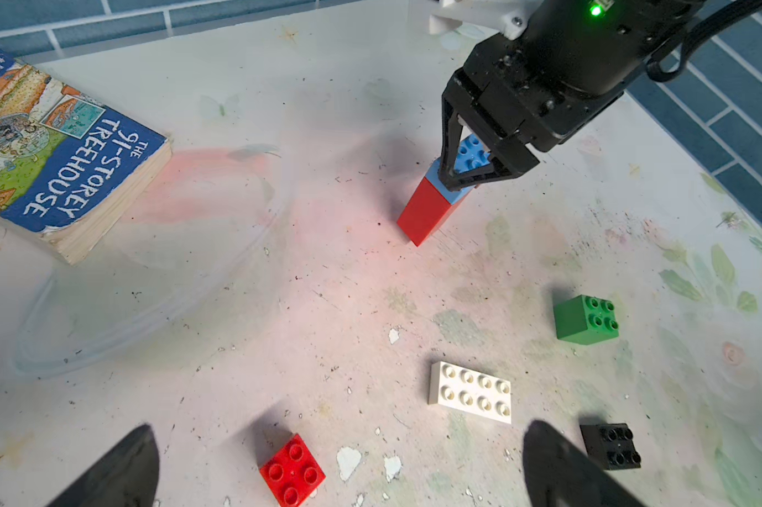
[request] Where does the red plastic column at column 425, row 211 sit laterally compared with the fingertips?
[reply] 7.6 cm right.
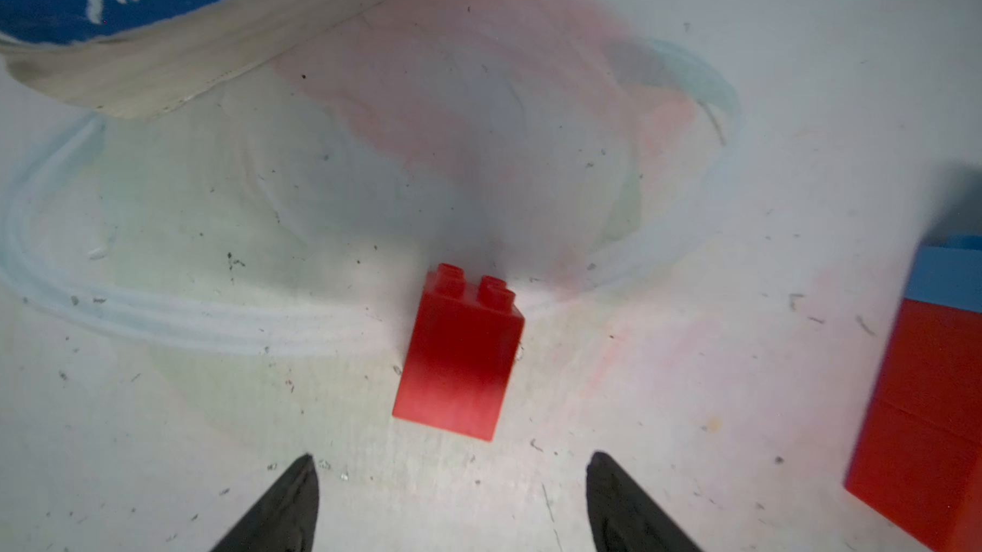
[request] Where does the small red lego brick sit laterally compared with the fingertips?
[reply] 0.2 cm right.
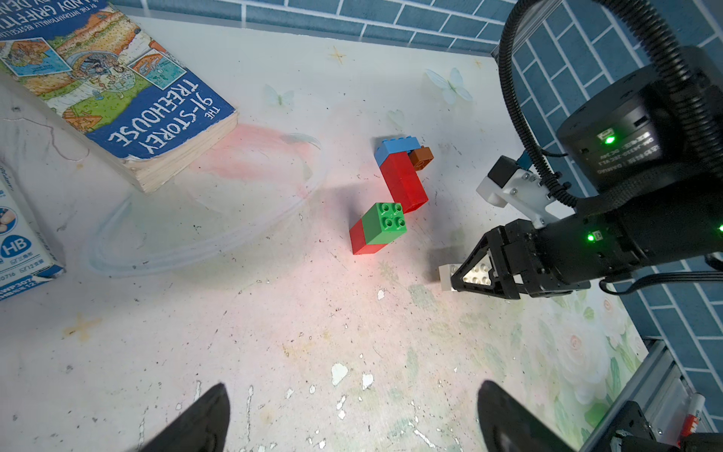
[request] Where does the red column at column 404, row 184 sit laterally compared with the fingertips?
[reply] 7.1 cm right.
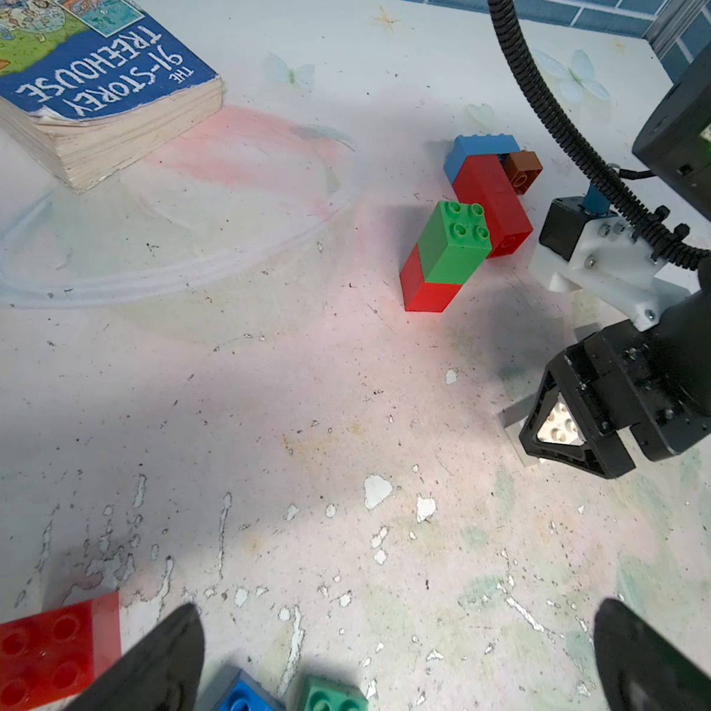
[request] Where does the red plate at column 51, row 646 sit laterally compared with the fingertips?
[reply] 13.9 cm left.
